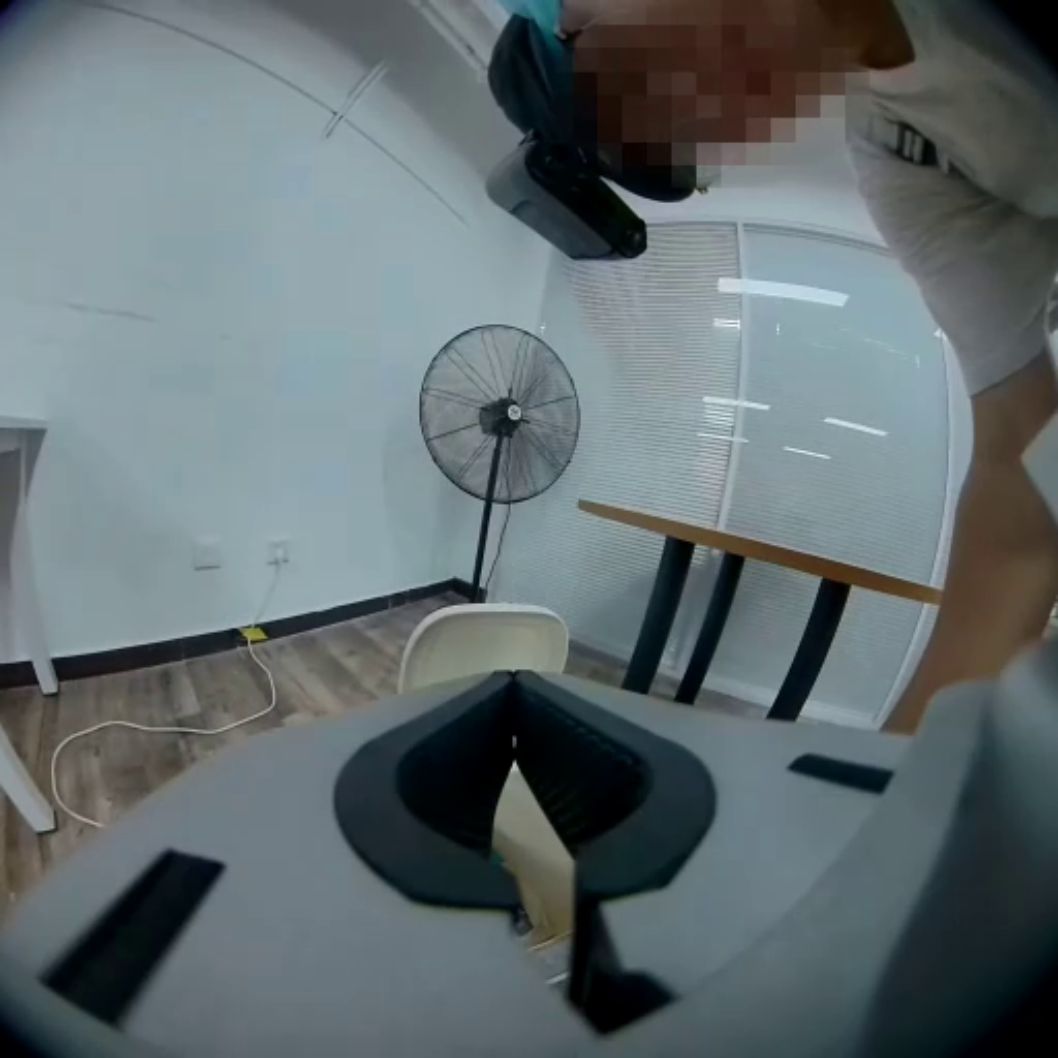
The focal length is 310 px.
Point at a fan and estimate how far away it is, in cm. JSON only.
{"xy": [501, 416], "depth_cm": 138.5}
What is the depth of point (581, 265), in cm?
156.8
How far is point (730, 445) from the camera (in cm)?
128.0
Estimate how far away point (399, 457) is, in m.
1.471
